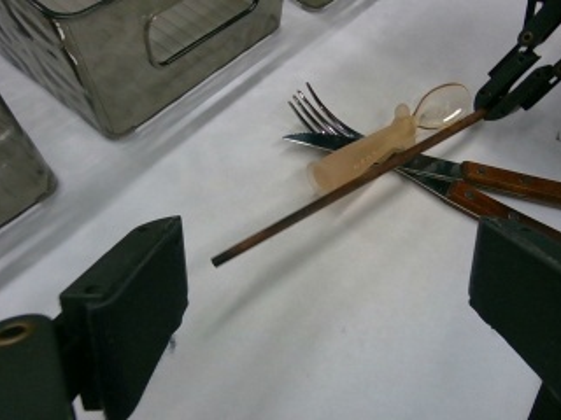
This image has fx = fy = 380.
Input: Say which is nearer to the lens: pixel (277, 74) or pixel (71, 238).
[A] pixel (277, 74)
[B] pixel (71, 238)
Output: [B]
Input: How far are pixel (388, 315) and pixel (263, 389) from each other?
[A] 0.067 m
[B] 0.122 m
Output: [A]
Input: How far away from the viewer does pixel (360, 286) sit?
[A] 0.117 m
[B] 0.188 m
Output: [B]
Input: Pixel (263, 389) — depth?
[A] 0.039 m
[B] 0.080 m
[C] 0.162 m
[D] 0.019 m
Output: [C]
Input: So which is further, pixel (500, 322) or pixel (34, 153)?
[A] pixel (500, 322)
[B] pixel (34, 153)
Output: [B]
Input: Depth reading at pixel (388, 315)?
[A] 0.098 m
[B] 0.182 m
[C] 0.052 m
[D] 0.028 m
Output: [B]
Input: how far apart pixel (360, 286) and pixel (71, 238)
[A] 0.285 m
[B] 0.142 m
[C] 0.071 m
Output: [B]
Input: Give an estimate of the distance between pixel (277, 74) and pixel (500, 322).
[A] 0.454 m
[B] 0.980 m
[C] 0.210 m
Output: [C]
